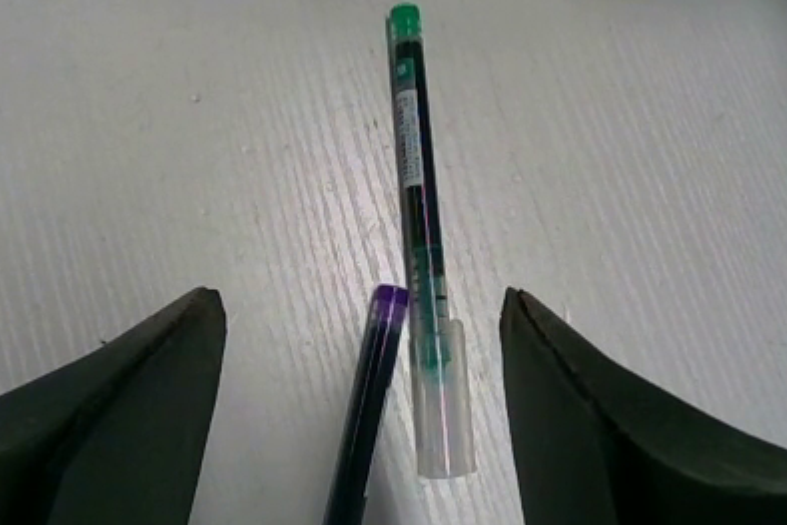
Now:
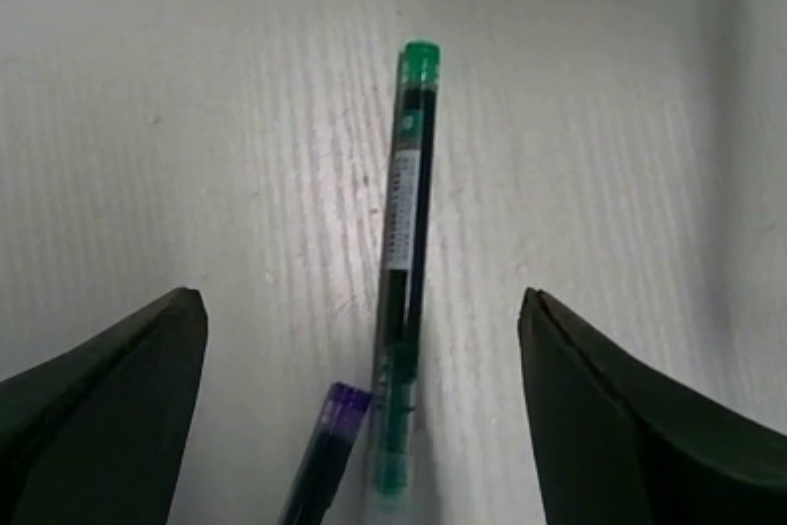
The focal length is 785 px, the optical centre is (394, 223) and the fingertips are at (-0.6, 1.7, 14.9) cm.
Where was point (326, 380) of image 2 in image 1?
[369, 286]
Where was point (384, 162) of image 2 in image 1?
[388, 106]
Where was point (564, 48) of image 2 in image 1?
out of view
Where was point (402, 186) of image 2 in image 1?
[406, 120]
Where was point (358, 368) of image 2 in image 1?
[393, 273]
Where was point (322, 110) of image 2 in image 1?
[331, 73]
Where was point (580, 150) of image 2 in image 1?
[548, 76]
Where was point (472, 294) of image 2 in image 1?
[478, 203]
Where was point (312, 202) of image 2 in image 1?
[334, 147]
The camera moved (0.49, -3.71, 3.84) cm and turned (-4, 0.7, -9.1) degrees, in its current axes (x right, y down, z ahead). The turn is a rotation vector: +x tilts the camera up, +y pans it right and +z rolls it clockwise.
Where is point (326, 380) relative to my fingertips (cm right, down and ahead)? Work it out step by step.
In image 1: (369, 286)
Lens distortion: small
Without the rotation = (369, 286) rotated by (4, -0.7, 9.1) degrees = (354, 226)
Disparity in y = 226 - 380 = -154 px
Pixels from centre = 226 - 223 = 3 px
Depth = (focal length * move down - pixels from centre * move ahead) / disparity = (785 * (-3.71) - 3 * 3.84) / (-154) = (-2912.35 - 11.52) / (-154) = -2923.87 / (-154) = 19.0 cm
Right of the camera = (x - centre x) * depth / focal length = (326 - 394) * 19.0 / 785 = -1.6 cm
Down from the camera = (y - centre y) * depth / focal length = (380 - 223) * 19.0 / 785 = 3.8 cm
Offset = (right, down, depth) - fingertips = (-1.6, 3.8, 19.0) - (-0.6, 1.7, 14.9) = (-1.0, 2.1, 4.1) cm
Between the fingers? no
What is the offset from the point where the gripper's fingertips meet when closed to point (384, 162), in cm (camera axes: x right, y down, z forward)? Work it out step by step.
In image 1: (388, 106)
Lens distortion: small
Without the rotation = (388, 106) rotated by (4, -0.7, 9.1) degrees = (402, 49)
Disparity in y = 49 - 162 = -113 px
Pixels from centre = 49 - 223 = -174 px
Depth = (focal length * move down - pixels from centre * move ahead) / disparity = (785 * (-3.71) - (-174) * 3.84) / (-113) = (-2912.35 - (-668.16)) / (-113) = -2244.19 / (-113) = 19.9 cm
Right of the camera = (x - centre x) * depth / focal length = (384 - 394) * 19.9 / 785 = -0.3 cm
Down from the camera = (y - centre y) * depth / focal length = (162 - 223) * 19.9 / 785 = -1.5 cm
Offset = (right, down, depth) - fingertips = (-0.3, -1.5, 19.9) - (-0.6, 1.7, 14.9) = (0.3, -3.2, 5.0) cm
Between the fingers? no
